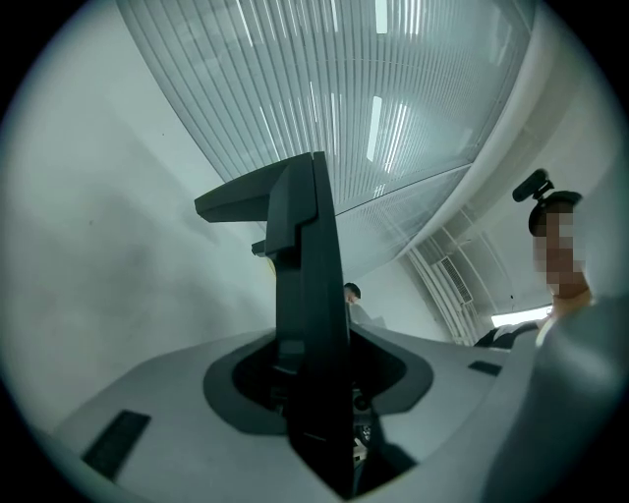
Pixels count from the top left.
What depth would a depth sensor at the camera report for the point at (330, 235)? Use millimetres.
Answer:
Around 80 millimeters
Please tell me whether the point at (256, 276) or the point at (419, 286) is farther from the camera.
Answer:
The point at (419, 286)
the depth at the point at (346, 218)? Use millimetres.
Answer:
Around 732 millimeters
Can you tell how far the point at (328, 139) is from the camera? Use millimetres.
Answer:
Around 351 millimeters
